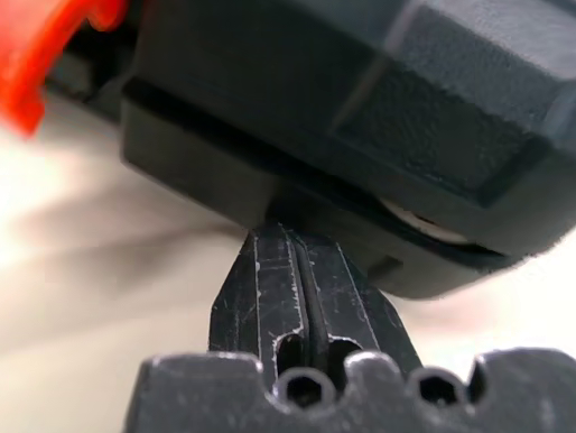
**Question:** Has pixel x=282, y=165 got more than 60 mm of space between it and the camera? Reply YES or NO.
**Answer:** YES

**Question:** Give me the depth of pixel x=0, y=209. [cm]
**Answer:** approx. 9.5 cm

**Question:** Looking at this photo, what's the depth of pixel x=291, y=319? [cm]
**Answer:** approx. 6.1 cm

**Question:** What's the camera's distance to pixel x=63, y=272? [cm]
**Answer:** approx. 9.2 cm

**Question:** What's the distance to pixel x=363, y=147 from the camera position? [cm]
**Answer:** approx. 6.7 cm

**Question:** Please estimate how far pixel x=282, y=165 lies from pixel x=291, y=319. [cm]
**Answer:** approx. 2.8 cm

